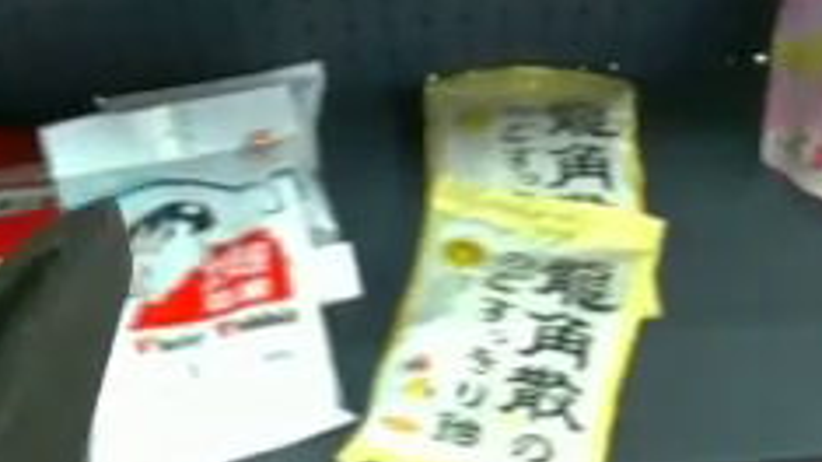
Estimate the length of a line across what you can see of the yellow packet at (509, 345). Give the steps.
Physical span ≈ 12.3 cm
Endpoints: (401, 317), (621, 374)
Apparent span = √((621 - 401)² + (374 - 317)²) = 227 px
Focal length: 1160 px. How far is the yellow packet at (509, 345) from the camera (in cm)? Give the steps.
Depth = focal length × physical span / apparent span = 1160 × 12.3 / 227 = 62.9 cm
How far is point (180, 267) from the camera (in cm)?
62.7
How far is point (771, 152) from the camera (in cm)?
71.6
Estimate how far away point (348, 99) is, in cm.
75.7
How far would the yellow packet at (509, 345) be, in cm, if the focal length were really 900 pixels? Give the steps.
Depth = focal length × physical span / apparent span = 900 × 12.3 / 227 = 48.8 cm
